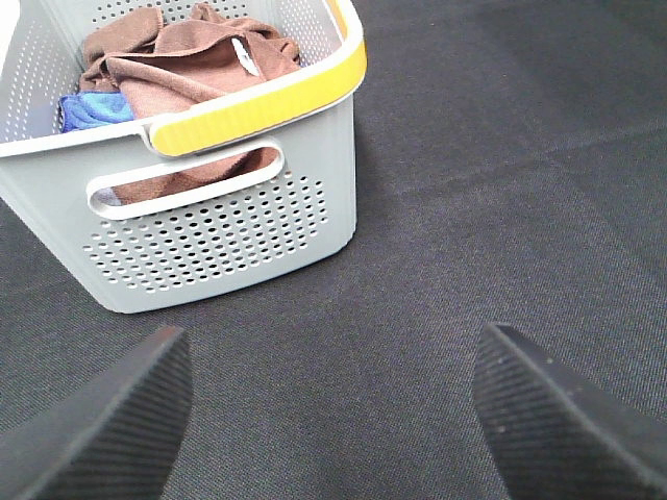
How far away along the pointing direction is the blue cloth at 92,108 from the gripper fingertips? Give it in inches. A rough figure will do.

15in

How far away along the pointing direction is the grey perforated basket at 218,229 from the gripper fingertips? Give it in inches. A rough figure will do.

10in

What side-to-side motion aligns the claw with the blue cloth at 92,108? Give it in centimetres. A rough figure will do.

left 22cm

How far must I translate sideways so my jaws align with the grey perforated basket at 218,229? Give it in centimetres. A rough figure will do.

left 8cm

